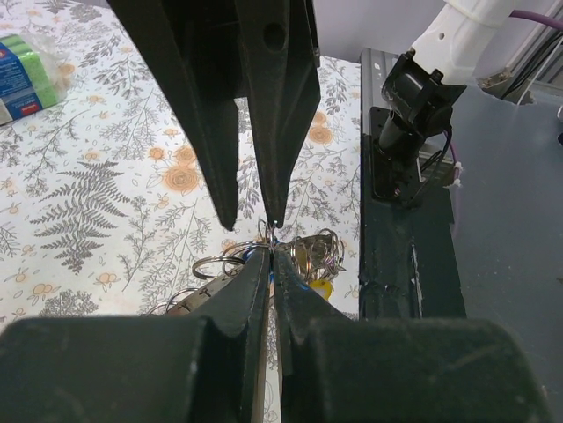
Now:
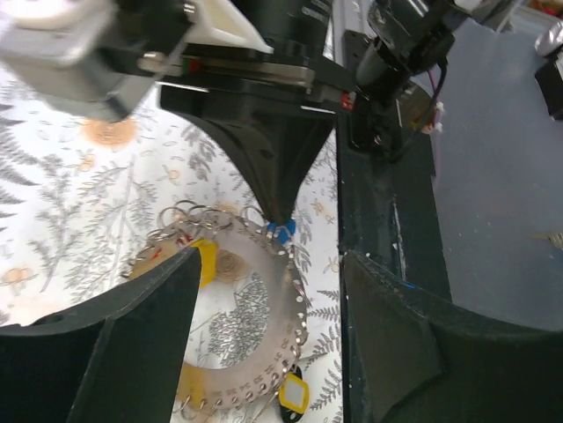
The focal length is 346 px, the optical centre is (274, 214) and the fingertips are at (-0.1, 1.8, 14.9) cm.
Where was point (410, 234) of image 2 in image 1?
[427, 271]
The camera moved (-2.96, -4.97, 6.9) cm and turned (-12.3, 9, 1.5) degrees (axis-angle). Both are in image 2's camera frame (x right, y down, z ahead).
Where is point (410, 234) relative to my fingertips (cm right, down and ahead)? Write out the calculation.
Match in image 1: (427, 271)
Lens distortion: small
With the camera's turn undone = (427, 271) rotated by (12.3, -9, -1.5) degrees = (365, 192)
Parallax in x = 365 − 410 = -45 px
Pixels from centre = 365 − 274 = 91 px
Depth = (focal length × move right − pixels from centre × move ahead) ÷ parallax = (346 × (-2.96) − 91 × 6.9) ÷ (-45) = (-1024.16 − 627.9) ÷ (-45) = -1652.06 ÷ (-45) = 36.7 cm
Right of the camera = (x − centre x) × depth ÷ focal length = (410 − 274) × 36.7 ÷ 346 = 14.4 cm
Down from the camera = (y − centre y) × depth ÷ focal length = (234 − 214) × 36.7 ÷ 346 = 2.1 cm
From the fingertips = (right, down, depth) − fingertips = (14.4, 2.1, 36.7) − (-0.1, 1.8, 14.9) = (14.5, 0.3, 21.8) cm
Between the fingers? no
